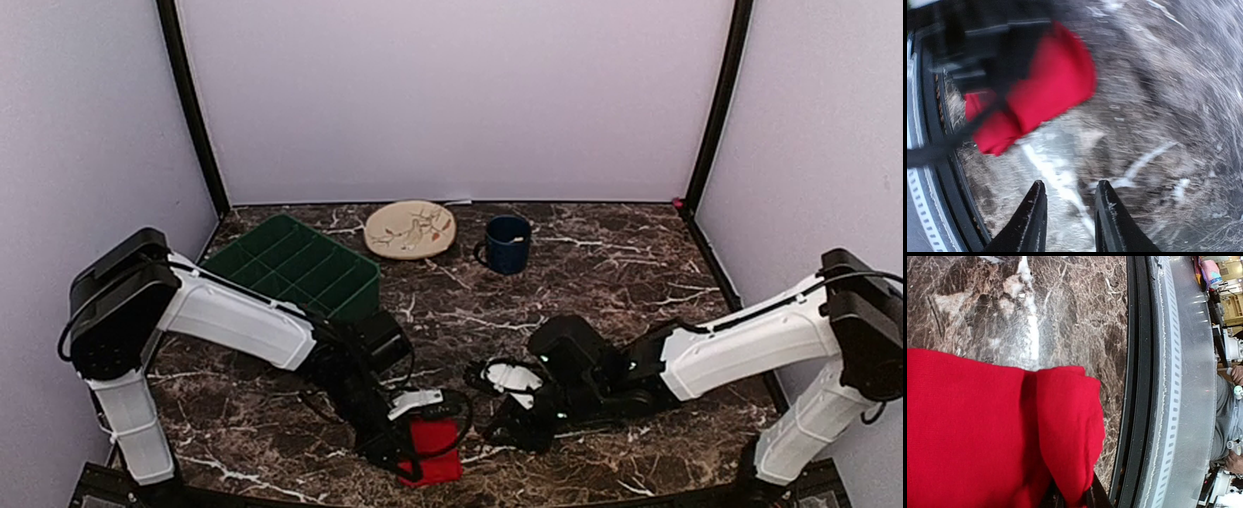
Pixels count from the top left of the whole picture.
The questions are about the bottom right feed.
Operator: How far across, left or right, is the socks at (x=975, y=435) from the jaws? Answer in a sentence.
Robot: The side-to-side move that centers the gripper on the socks at (x=975, y=435) is 4.1 centimetres to the left.
